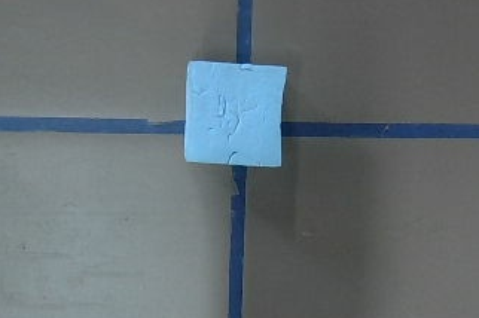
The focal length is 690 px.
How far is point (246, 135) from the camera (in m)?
0.417
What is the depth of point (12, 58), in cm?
45.9
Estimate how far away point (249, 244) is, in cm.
49.3
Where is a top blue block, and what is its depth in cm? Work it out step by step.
Position in the image: (234, 98)
Opposite edges: (231, 164), (237, 65)
Size in the image = sqrt((237 - 231)^2 + (164 - 65)^2) = 99 px
Actual size ≈ 5.9 cm
Distance = focal length * actual size / size in the image = 690 * 5.9 / 99 = 41.1 cm
